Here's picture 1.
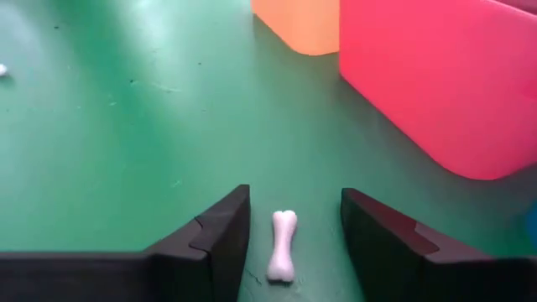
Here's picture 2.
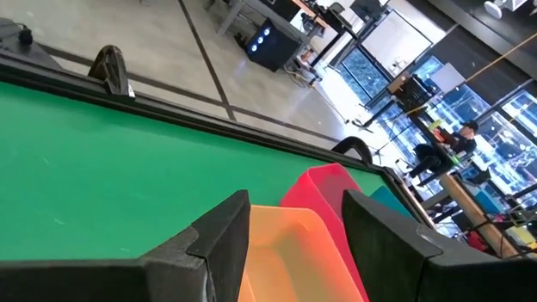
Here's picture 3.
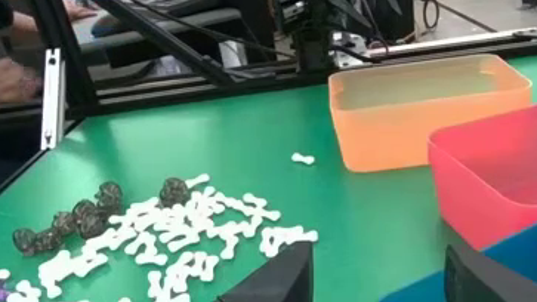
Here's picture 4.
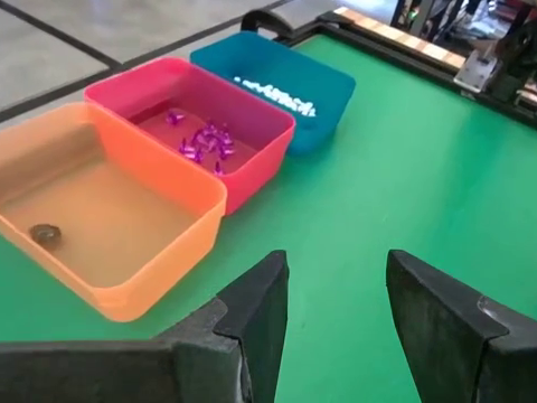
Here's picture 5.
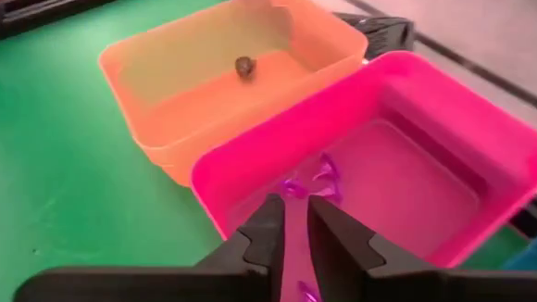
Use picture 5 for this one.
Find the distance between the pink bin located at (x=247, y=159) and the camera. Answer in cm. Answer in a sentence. The z-distance from the camera to the pink bin located at (x=247, y=159) is 20.6 cm.
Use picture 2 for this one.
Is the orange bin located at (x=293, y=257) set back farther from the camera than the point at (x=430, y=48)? nope
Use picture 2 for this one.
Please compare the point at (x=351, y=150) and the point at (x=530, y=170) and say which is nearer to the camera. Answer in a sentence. Of the point at (x=351, y=150) and the point at (x=530, y=170), the lower depth value goes to the point at (x=351, y=150).
